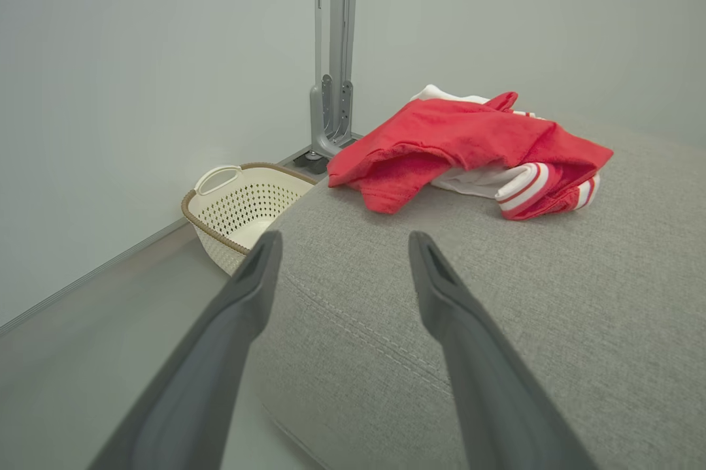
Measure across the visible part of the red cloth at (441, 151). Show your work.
True size ≈ 20.8 cm
Edge pixels: (347, 147), (606, 160)
Size in the image = √((606 − 347)² + (160 − 147)²) = 259 px
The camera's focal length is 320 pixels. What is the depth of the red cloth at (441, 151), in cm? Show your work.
Distance from the camera = focal length × true size / size in the image = 320 × 20.8 / 259 = 25.7 cm
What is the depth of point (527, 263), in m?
0.227
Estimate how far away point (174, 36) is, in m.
0.521
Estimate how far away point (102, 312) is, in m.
0.603
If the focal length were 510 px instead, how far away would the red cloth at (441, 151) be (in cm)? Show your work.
Distance from the camera = focal length × true size / size in the image = 510 × 20.8 / 259 = 41.0 cm
